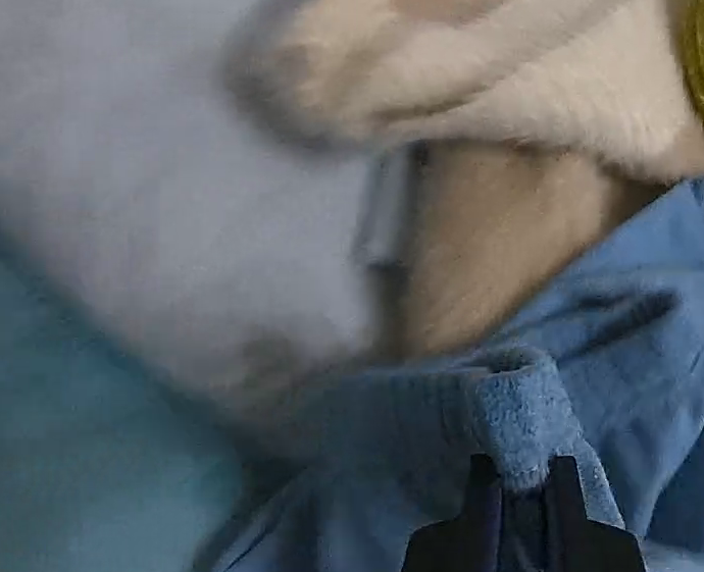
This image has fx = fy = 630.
Operator: Straight-line distance, the surface at x=335, y=263 to the surface at x=117, y=540 in centimeters? A rough figure will do.
Robot: 14 centimetres
Operator: Straight-line distance, the surface at x=516, y=422 to the surface at x=462, y=5 in centimeters? A rough figure will do.
Robot: 15 centimetres
Operator: Straight-line distance, the surface at x=466, y=99 to the surface at x=266, y=430 in centimeters? A rough figure will do.
Robot: 13 centimetres
Operator: What's the front-to-back distance from the surface at x=516, y=422 to the surface at x=117, y=540, relative to the camera in centimeters? A rough figure will do.
Robot: 11 centimetres
Operator: In this image, which is closer: the surface at x=466, y=99 or the surface at x=266, y=430?
Robot: the surface at x=466, y=99
Operator: When you look at this photo, can you tell me which of the two, the surface at x=335, y=263 or the surface at x=214, y=462, is positioned farther away from the camera that took it?
Robot: the surface at x=214, y=462
Operator: Depth to the surface at x=462, y=5, please. (Unit: centimeters) A rough figure will do.
Robot: 20 centimetres
